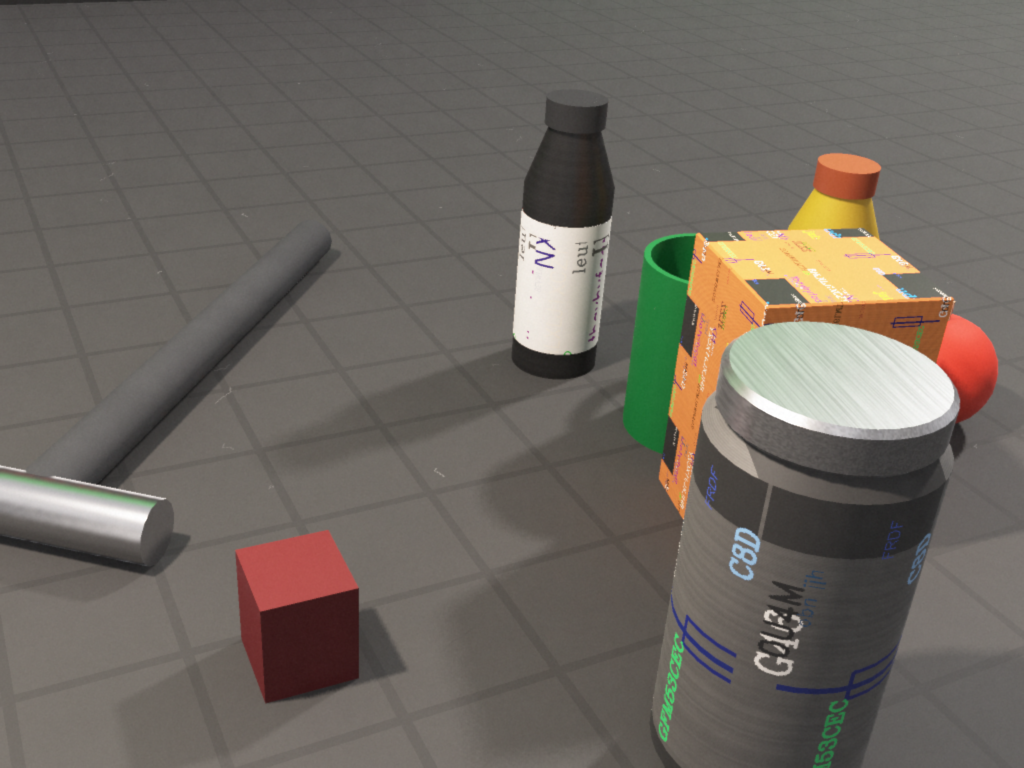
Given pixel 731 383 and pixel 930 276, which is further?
pixel 930 276

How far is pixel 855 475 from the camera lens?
29.4 cm

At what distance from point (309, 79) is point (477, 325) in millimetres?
524

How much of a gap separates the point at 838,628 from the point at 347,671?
6.85 inches

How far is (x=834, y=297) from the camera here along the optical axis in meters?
0.419

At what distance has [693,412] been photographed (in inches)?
18.94

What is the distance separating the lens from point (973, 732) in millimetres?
401

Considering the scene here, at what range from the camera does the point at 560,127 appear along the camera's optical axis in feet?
1.793

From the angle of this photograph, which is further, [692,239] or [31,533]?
[692,239]

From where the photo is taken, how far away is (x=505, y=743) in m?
0.383

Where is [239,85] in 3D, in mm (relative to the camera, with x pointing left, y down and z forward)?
(249, -273, 1045)

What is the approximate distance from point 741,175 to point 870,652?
642 mm

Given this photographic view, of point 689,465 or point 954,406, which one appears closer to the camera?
point 954,406

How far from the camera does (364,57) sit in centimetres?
116.2

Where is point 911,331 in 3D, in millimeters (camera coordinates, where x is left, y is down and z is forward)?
(-150, -20, 429)

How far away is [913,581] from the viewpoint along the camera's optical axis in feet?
1.058

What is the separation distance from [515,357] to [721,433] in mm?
303
